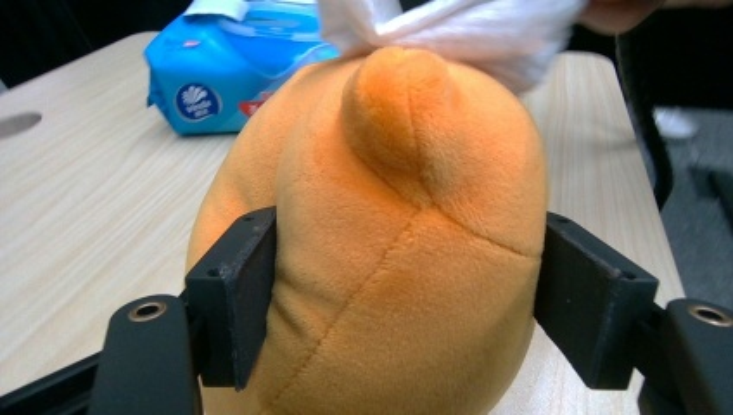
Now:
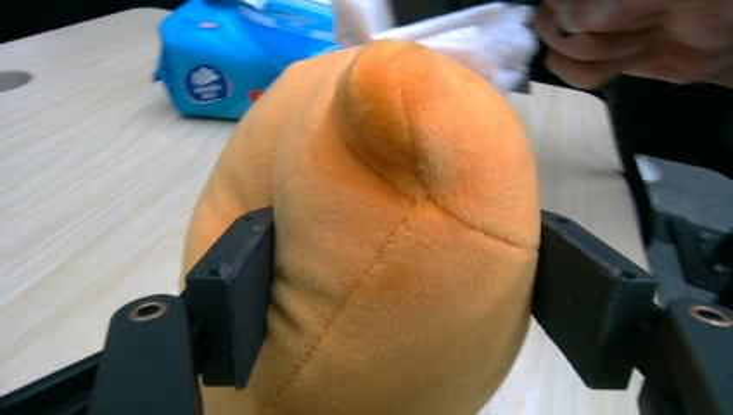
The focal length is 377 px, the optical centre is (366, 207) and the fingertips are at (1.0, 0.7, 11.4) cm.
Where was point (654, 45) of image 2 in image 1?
out of view
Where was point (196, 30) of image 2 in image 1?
[180, 50]
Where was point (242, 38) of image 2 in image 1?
[225, 52]
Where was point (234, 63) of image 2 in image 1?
[220, 78]
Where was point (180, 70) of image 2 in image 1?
[171, 91]
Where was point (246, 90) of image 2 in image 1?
[236, 103]
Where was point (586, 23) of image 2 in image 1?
out of view
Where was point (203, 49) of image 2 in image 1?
[188, 68]
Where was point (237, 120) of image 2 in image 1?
[236, 129]
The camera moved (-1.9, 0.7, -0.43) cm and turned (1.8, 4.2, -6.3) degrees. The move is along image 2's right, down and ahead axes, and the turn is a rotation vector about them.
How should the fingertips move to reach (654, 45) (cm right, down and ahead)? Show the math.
Same point in image 1: out of view, so can't triangulate
Depth by eye ~ 17.7 cm
Right of the camera ~ 13.7 cm
Down from the camera ~ -7.7 cm
Offset = (right, down, depth) - fingertips = (13.7, -7.7, 17.7) - (1.0, 0.7, 11.4) = (12.7, -8.4, 6.3) cm
Between the fingers? no
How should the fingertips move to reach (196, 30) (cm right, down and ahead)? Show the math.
Same point in image 1: (180, 50)
Lens distortion: small
With the camera's turn undone = (180, 50) rotated by (-1.8, -4.2, 6.3) degrees = (166, 37)
Disparity in x = 166 - 196 = -30 px
Pixels from centre = 166 - 366 = -200 px
Depth = (focal length * move right - pixels from centre * move ahead) / disparity = (377 * (-1.9) - (-200) * (-0.43)) / (-30) = (-716.3 - 86) / (-30) = -802.3 / (-30) = 26.7 cm
Right of the camera ~ -12.2 cm
Down from the camera ~ -12.7 cm
Offset = (right, down, depth) - fingertips = (-12.2, -12.7, 26.7) - (1.0, 0.7, 11.4) = (-13.2, -13.4, 15.3) cm
Between the fingers? no
